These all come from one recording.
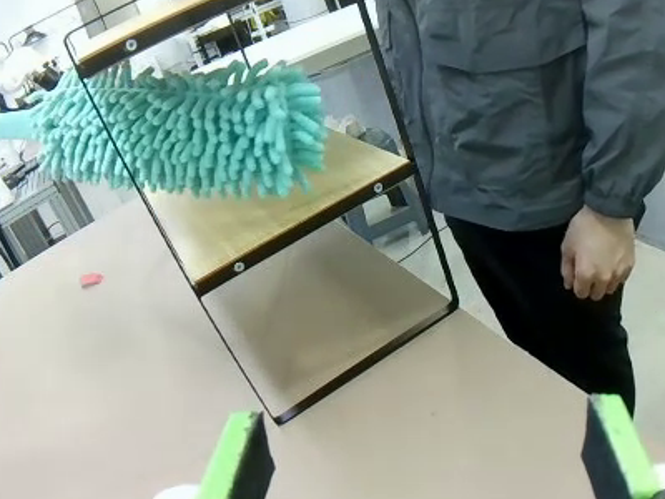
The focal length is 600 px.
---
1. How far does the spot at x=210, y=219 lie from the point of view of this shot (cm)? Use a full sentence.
The camera is separated from the spot at x=210, y=219 by 52.9 cm.
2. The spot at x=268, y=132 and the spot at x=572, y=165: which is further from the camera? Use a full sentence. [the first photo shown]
Comparing the spot at x=572, y=165 and the spot at x=268, y=132, the more distant object is the spot at x=572, y=165.
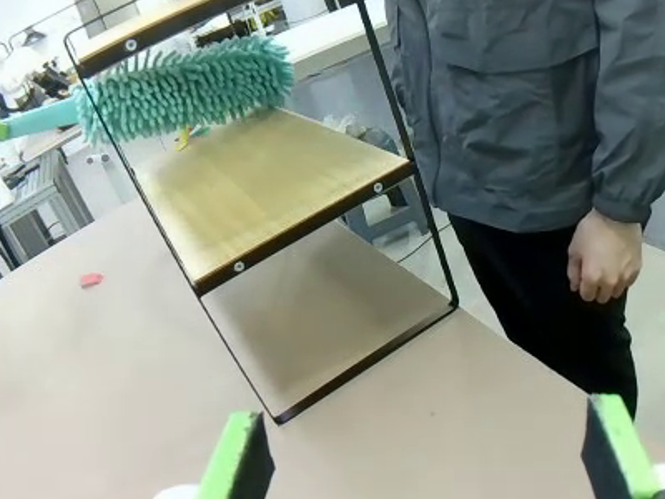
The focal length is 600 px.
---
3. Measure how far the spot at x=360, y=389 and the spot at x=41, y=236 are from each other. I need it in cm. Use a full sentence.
The distance of the spot at x=360, y=389 from the spot at x=41, y=236 is about 255.0 cm.
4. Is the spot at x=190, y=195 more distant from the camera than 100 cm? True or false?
False.
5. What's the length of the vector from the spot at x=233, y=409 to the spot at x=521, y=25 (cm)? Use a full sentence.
The spot at x=233, y=409 and the spot at x=521, y=25 are 47.3 cm apart.
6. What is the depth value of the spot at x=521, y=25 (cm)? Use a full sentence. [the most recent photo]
The photo places the spot at x=521, y=25 at a depth of 55.0 cm.
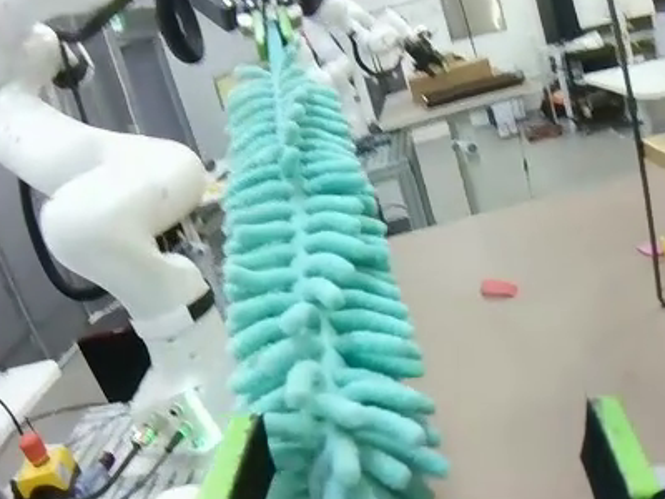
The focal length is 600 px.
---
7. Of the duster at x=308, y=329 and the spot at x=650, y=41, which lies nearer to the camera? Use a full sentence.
Of the duster at x=308, y=329 and the spot at x=650, y=41, the lower depth value goes to the duster at x=308, y=329.
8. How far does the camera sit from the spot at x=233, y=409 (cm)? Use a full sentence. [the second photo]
The photo places the spot at x=233, y=409 at a depth of 55.9 cm.
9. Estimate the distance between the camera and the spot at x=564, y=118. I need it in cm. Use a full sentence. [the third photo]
The spot at x=564, y=118 appears at a camera distance of 514.9 cm.
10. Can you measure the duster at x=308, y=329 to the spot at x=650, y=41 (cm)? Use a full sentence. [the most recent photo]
The segment joining the duster at x=308, y=329 and the spot at x=650, y=41 has a length of 594.5 cm.
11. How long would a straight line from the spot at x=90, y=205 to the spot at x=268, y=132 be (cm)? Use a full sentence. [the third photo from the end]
The distance separating the spot at x=90, y=205 and the spot at x=268, y=132 is roughly 307.8 cm.
